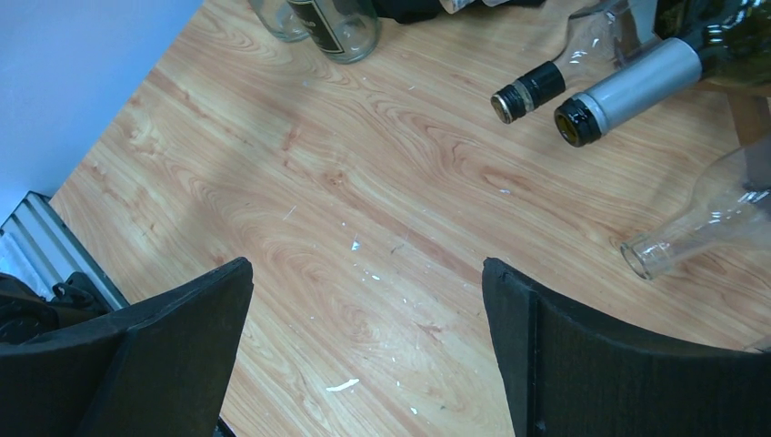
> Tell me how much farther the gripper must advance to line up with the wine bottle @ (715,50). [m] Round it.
0.11
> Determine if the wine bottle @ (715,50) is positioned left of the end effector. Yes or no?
No.
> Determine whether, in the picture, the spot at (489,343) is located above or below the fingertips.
Below.
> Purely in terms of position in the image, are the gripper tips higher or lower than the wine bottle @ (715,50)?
Lower.
